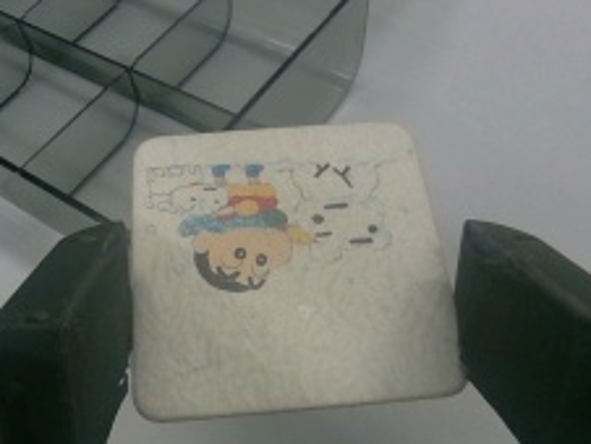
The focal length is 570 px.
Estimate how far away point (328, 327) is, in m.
0.093
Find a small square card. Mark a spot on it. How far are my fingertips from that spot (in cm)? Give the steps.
Where the fingertips would meet: at (297, 301), depth ≈ 11.2 cm
Small square card: at (288, 280), depth ≈ 9.5 cm
Forward = object depth − fingertip depth = 9.5 − 11.2 = -1.7 cm
Right of the fingertips ≈ -0.3 cm
Down from the fingertips ≈ -0.4 cm
Straight-line distance = √(forward² + right² + down²) = √((-1.7)² + (-0.3)² + (-0.4)²) = 1.8 cm
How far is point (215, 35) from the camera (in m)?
0.232
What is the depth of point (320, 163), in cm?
10.1
